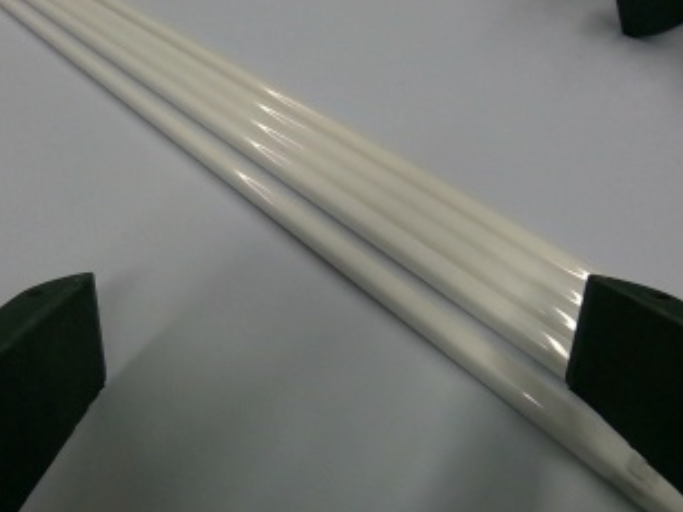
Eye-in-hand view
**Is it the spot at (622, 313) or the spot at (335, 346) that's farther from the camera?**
the spot at (335, 346)

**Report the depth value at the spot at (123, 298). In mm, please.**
approximately 105 mm

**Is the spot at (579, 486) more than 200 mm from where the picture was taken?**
no

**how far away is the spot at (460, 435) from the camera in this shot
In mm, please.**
approximately 103 mm

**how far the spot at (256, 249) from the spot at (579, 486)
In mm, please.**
approximately 86 mm

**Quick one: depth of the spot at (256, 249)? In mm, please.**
approximately 117 mm

